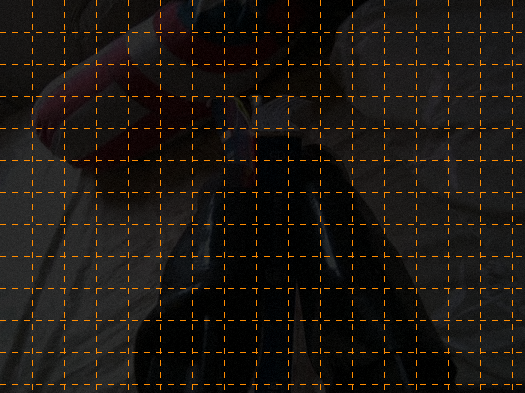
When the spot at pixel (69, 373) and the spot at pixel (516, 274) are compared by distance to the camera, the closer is the spot at pixel (516, 274).
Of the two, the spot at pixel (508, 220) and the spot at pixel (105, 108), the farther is the spot at pixel (105, 108).
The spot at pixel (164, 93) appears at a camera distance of 60 centimetres.
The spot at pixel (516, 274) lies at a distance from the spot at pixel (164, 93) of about 55 centimetres.
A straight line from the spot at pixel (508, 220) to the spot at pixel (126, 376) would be 47 centimetres long.
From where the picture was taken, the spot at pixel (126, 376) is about 45 centimetres away.
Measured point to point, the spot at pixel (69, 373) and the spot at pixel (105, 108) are 42 centimetres apart.
